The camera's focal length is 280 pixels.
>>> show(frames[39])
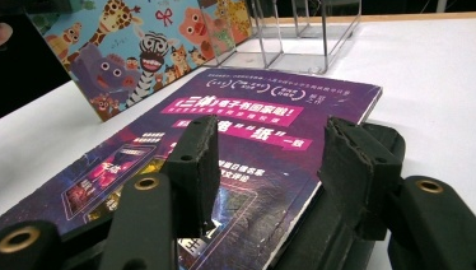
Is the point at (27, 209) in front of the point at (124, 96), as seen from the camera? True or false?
True
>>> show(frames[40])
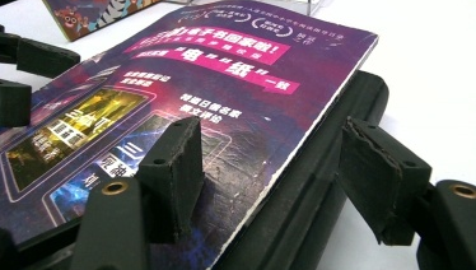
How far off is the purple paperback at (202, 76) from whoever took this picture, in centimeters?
15.9 centimetres
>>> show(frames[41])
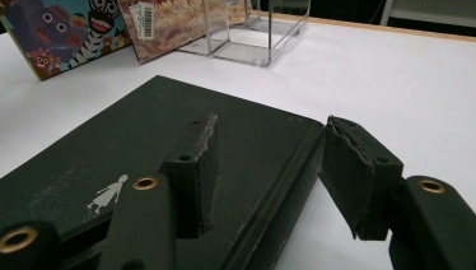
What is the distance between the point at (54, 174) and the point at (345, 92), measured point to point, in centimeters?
24.5 centimetres
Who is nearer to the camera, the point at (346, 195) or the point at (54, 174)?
The point at (346, 195)
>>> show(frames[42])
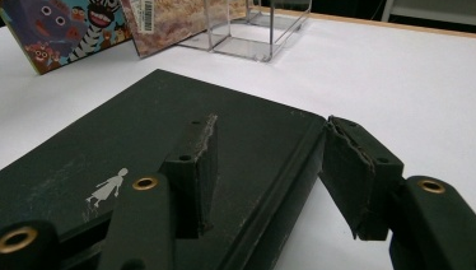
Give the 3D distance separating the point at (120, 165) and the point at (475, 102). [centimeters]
29.3 centimetres
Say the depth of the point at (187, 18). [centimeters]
35.6 centimetres
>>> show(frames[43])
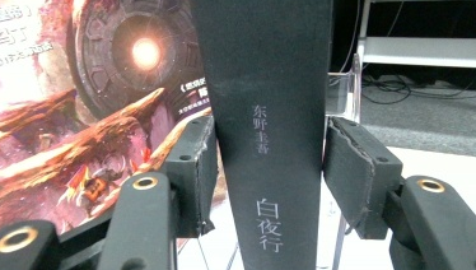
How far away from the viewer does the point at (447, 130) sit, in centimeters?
138.4 centimetres
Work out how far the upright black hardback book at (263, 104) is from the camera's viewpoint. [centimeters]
8.8 centimetres
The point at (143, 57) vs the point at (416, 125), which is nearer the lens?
The point at (143, 57)
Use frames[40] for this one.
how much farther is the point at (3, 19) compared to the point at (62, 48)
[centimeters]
18.4 centimetres
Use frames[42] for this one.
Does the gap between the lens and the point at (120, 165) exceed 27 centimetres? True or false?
False
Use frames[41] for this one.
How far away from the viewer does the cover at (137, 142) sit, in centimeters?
17.7 centimetres
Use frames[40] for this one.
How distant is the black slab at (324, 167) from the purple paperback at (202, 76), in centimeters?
8.4 centimetres
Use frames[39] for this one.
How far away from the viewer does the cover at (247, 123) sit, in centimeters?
20.2 centimetres
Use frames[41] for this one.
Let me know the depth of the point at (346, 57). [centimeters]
32.2 centimetres
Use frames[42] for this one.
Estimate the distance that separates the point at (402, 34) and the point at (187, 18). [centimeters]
28.5 centimetres
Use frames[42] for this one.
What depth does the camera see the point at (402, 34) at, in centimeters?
35.4 centimetres
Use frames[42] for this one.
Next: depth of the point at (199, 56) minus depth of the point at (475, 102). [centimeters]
9.9 centimetres
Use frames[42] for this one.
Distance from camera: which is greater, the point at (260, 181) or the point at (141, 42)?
The point at (141, 42)
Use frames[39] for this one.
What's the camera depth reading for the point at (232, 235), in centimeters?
13.4 centimetres
